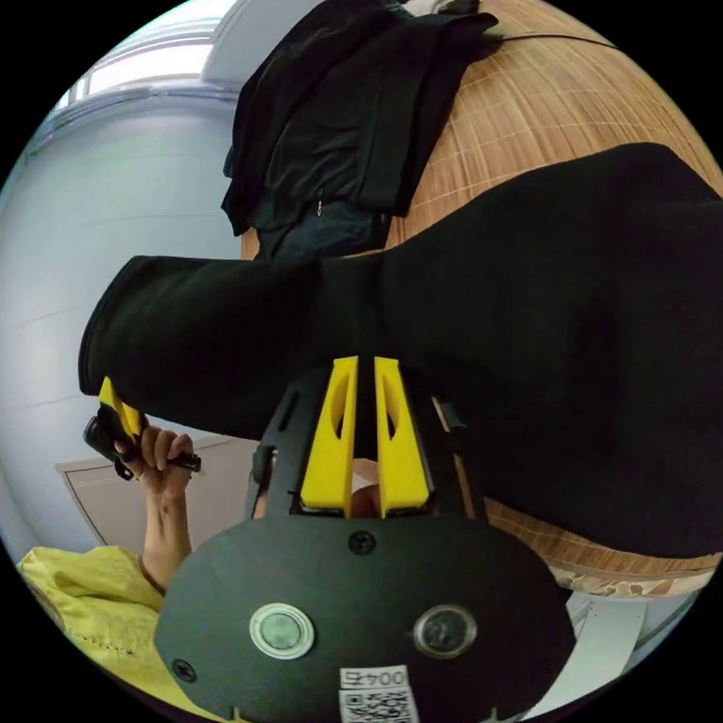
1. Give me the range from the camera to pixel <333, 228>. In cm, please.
~24.6 cm
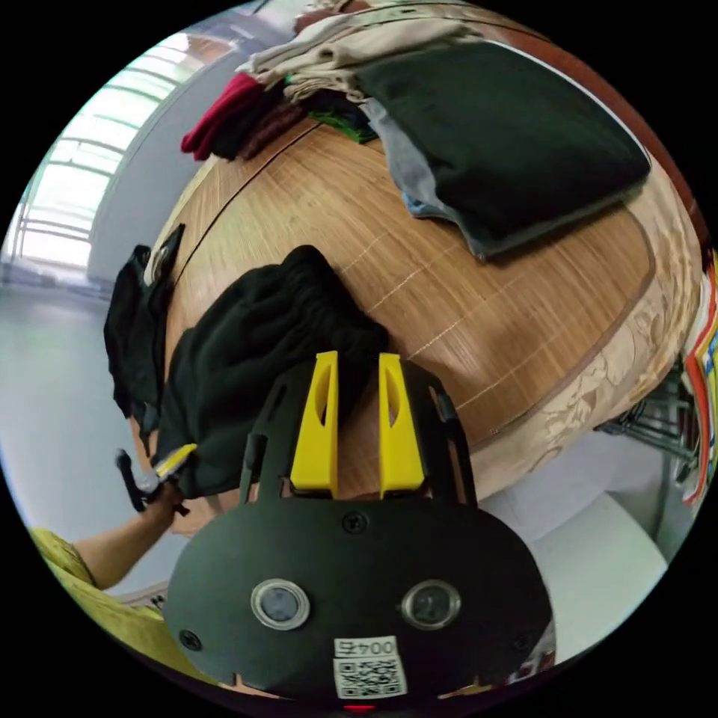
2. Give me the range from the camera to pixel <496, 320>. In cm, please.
~16.3 cm
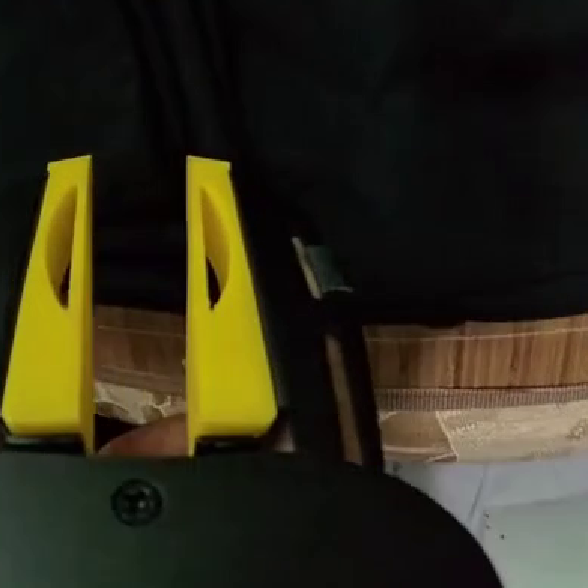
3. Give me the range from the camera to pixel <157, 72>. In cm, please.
~13.7 cm
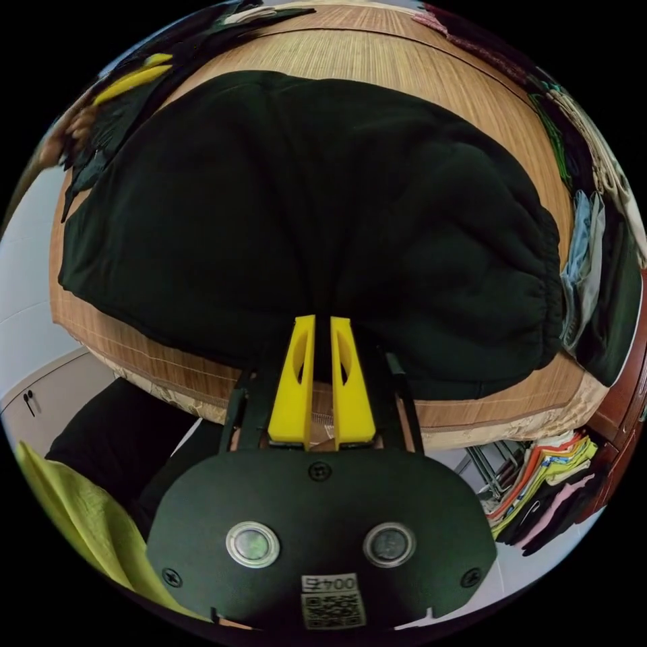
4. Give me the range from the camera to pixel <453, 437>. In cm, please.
~18.8 cm
